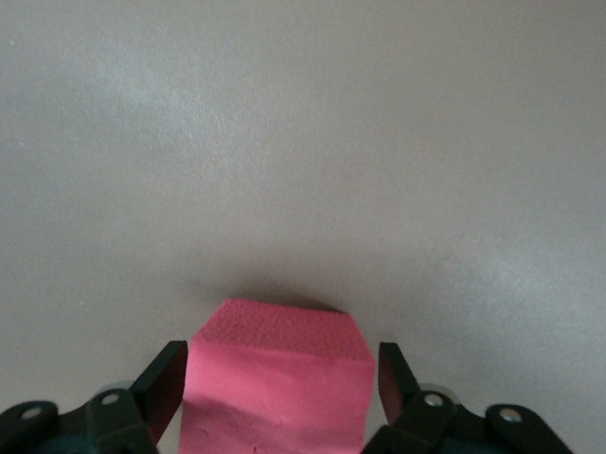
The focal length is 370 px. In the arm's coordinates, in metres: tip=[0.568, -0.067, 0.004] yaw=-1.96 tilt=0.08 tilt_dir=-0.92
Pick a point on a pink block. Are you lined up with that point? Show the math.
Pink block: at (278, 378)
Spot straight below the gripper: (282, 369)
Error right in the image ≈ 0.000 m
Error up in the image ≈ 0.014 m, ignoring height (the point only appears below the landing spot because of the viewpoint)
Image right, in the arm's axes = (cos(yaw), sin(yaw)) = (cos(-1.96), sin(-1.96)) = (-0.379, -0.925)
Image up, in the arm's axes = (-sin(yaw), cos(yaw)) = (0.925, -0.379)
Move = error right * image right + error up * image up = 0.000 * (-0.379, -0.925) + 0.014 * (0.925, -0.379) = (0.013, -0.005) m
New position = tip + move = (0.568, -0.067) + (0.013, -0.005) = (0.581, -0.072) m
Distance to move = sqrt(0.013^2 + (-0.005)^2) = 0.014 m
Lined up (within 0.02 m)? 0.014 < 0.02, so yes
